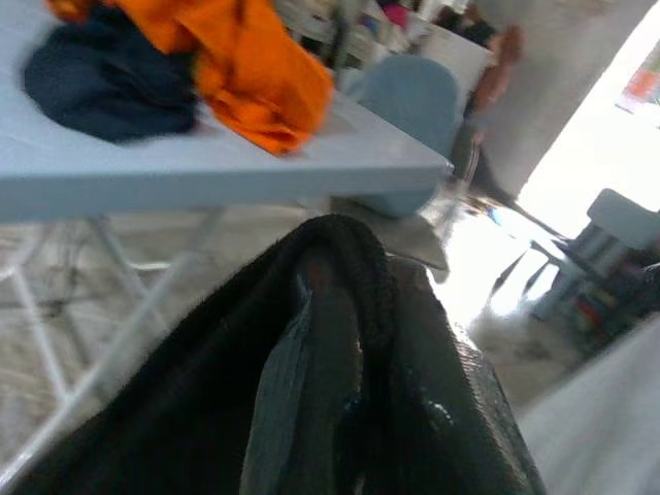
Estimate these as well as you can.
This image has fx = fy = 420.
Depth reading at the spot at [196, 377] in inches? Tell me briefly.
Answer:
Somewhere near 3.6 inches.
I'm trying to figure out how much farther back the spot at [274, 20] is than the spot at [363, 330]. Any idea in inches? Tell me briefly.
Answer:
Roughly 19.2 inches.
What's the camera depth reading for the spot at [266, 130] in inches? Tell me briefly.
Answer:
Estimated at 20.3 inches.
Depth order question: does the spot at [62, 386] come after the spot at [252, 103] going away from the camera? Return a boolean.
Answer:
true
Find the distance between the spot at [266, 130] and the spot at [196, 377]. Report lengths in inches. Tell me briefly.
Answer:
Straight line: 18.2 inches.
